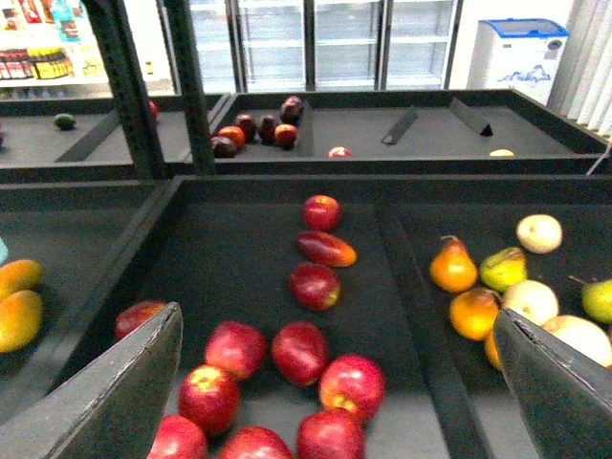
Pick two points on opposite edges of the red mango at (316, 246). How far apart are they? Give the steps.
Physical size ≈ 12.9 cm
Edges: (295, 241), (356, 257)
Apparent size = sqrt((356 - 295)^2 + (257 - 241)^2) = 63 px
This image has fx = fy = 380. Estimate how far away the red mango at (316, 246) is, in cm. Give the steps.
Depth = focal length * physical size / apparent size = 380 * 12.9 / 63 = 77.8 cm
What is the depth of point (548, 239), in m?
0.752
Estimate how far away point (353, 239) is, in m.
0.847
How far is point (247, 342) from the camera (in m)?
0.534
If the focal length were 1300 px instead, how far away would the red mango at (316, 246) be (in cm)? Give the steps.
Depth = focal length * physical size / apparent size = 1300 * 12.9 / 63 = 266.2 cm
